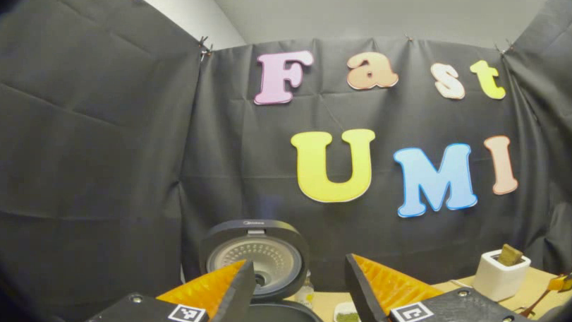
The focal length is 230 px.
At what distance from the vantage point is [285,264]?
1.545 feet

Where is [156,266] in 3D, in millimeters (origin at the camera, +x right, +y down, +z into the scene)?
(-531, 494, 709)

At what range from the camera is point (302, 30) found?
2.30 metres

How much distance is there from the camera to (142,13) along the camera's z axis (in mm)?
684

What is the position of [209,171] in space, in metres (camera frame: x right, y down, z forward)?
(-0.334, 0.058, 0.946)

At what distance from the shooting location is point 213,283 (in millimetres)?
115

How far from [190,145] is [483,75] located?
1577 millimetres

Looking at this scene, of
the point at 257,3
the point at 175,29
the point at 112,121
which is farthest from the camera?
the point at 257,3

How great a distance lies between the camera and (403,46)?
93.4 centimetres

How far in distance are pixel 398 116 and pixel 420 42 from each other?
1.964ft

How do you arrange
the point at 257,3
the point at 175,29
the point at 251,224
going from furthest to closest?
the point at 257,3 > the point at 175,29 > the point at 251,224

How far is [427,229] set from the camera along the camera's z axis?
0.71 metres

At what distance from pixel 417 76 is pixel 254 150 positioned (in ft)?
2.83

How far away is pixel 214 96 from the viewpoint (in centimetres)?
107.2

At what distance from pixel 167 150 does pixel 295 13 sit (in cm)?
226.7

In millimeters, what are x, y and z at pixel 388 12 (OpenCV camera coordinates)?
(1085, -1810, 1734)

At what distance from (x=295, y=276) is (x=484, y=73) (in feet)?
4.46

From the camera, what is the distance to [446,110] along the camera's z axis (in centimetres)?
78.9

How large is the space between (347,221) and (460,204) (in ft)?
1.58

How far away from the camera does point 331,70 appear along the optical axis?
3.260 ft

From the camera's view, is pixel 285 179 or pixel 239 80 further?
pixel 239 80

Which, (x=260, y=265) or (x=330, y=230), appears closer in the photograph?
(x=260, y=265)

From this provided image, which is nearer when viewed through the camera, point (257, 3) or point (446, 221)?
point (446, 221)
